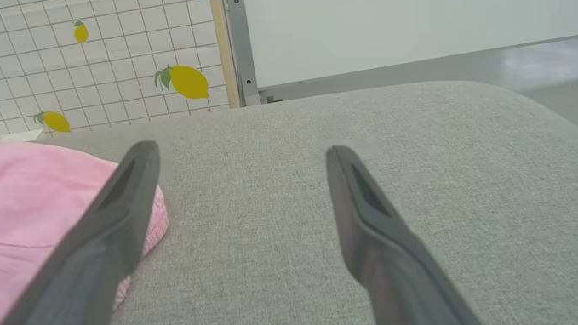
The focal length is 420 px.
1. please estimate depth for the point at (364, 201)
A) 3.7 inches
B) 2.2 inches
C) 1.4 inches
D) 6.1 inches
A
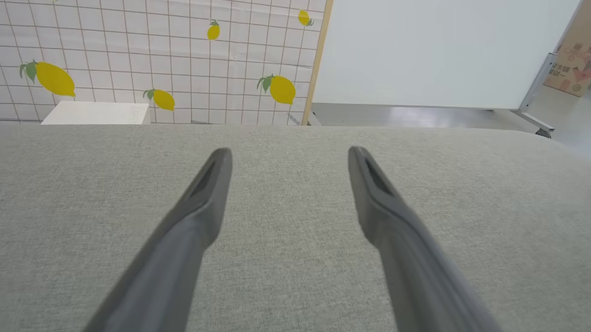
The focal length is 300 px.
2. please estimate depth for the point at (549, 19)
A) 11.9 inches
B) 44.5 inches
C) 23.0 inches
B
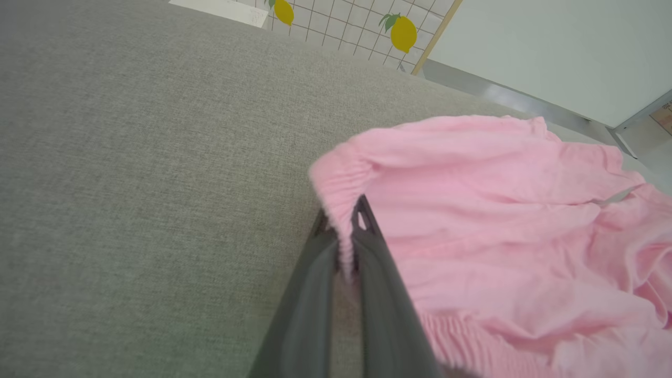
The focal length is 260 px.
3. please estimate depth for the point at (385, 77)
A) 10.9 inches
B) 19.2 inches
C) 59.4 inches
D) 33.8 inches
A
